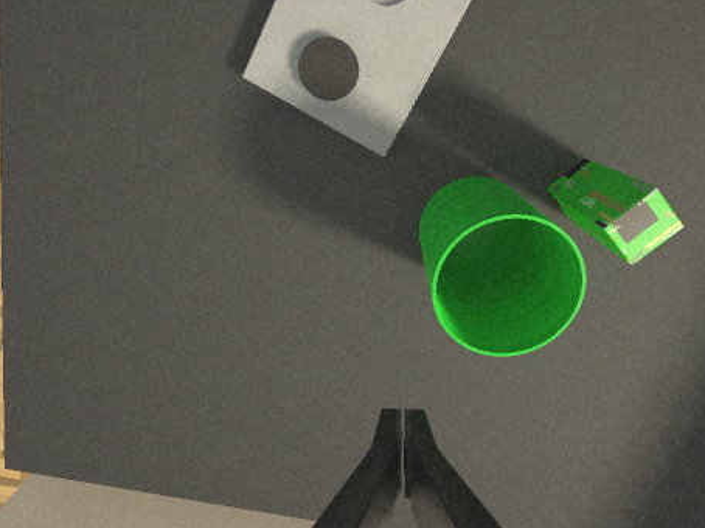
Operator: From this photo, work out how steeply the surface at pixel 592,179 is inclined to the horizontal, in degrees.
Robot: 90°
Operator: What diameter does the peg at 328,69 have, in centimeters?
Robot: 3.7 centimetres
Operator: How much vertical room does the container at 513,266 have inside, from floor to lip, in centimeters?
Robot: 10.5 centimetres
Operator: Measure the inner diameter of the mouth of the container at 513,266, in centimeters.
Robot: 7.8 centimetres
